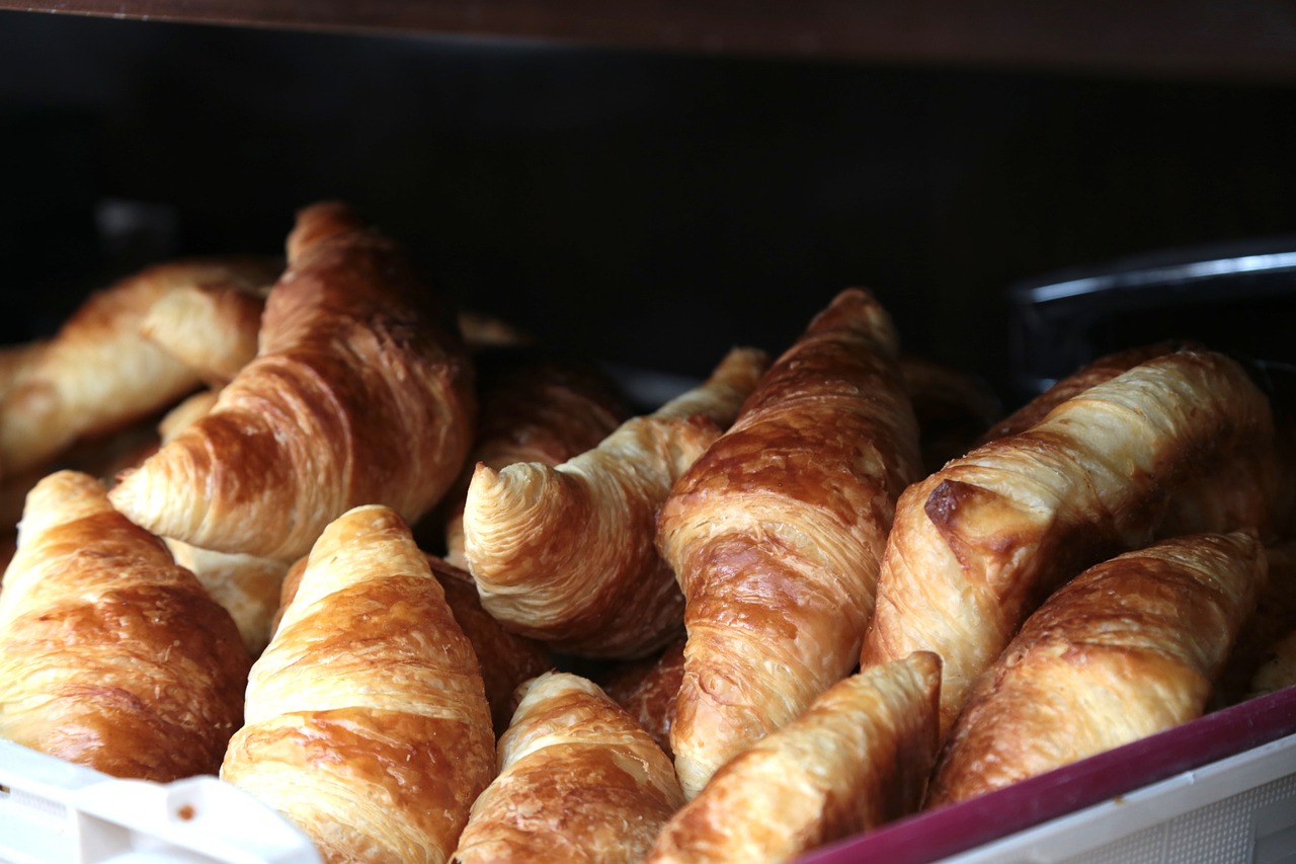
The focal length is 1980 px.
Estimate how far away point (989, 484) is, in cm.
47.0
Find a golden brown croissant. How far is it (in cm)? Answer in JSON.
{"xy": [786, 535], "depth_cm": 50.5}
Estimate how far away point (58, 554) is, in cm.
55.0
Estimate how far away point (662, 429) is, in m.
0.578
